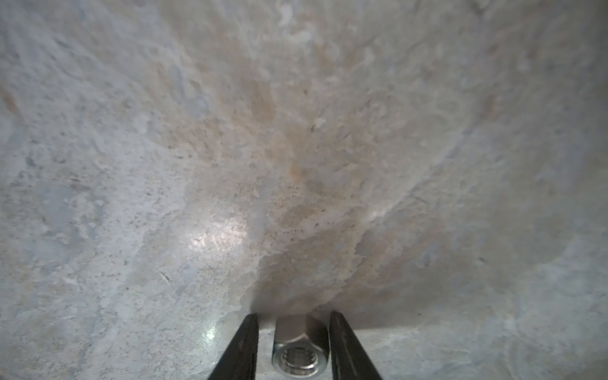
How far must the arm move sideways so the gripper is aligned with the stored silver nut at (300, 349)? Answer in centimeters.
Answer:
Approximately 0.4 cm right.
